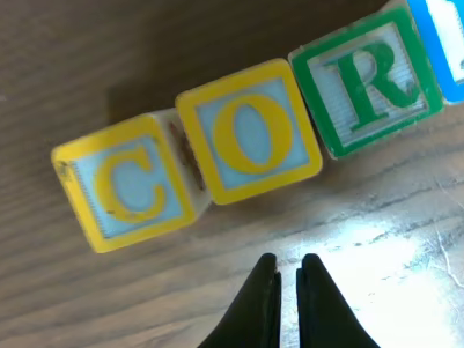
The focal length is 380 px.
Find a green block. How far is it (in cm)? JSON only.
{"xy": [366, 79], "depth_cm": 8.9}
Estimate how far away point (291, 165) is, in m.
0.093
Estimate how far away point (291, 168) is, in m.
0.093
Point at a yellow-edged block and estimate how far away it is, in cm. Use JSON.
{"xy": [242, 112], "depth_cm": 9.1}
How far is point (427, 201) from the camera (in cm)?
12.4
